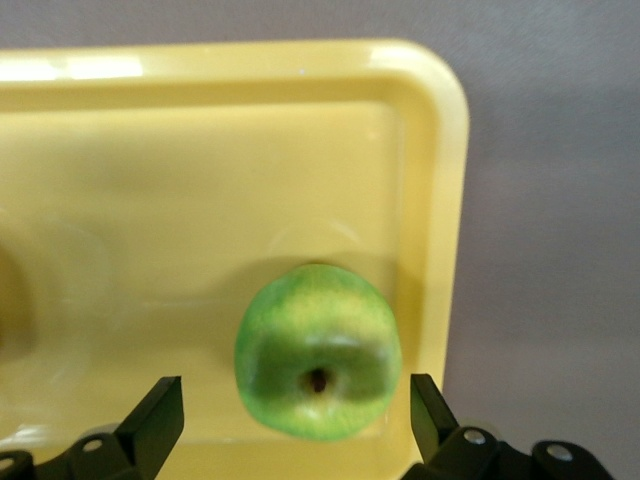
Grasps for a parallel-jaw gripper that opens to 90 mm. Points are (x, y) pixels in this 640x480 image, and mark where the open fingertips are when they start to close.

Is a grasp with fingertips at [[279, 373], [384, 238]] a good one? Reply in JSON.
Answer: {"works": false, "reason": "finger_hits_object"}

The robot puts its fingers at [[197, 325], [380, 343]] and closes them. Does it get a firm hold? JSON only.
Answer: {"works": false, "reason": "finger_hits_object"}

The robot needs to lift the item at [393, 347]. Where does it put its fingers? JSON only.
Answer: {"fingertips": [[224, 342], [411, 338]]}

